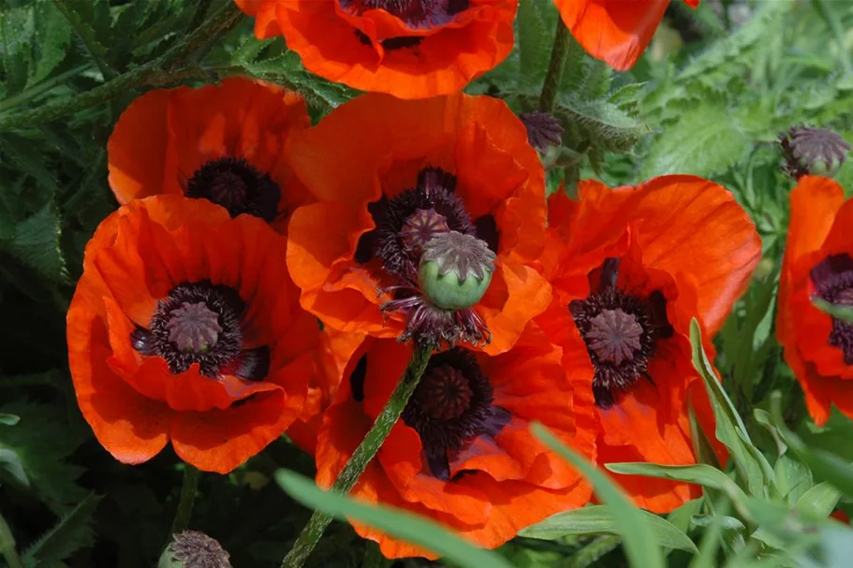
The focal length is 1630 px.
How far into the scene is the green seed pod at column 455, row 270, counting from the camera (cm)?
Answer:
48.6 centimeters
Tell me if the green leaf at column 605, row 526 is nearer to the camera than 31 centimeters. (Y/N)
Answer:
N
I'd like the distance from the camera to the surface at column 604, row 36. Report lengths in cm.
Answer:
55.7 centimeters
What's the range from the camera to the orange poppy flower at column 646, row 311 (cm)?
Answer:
62.0 centimeters
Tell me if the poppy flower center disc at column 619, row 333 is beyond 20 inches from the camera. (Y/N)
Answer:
Y
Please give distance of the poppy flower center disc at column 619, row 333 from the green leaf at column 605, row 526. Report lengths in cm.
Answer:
9.8 centimeters
